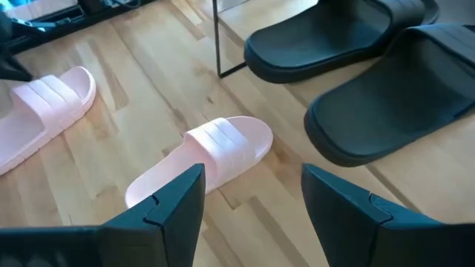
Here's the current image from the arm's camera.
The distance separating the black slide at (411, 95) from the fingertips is 0.242 m.
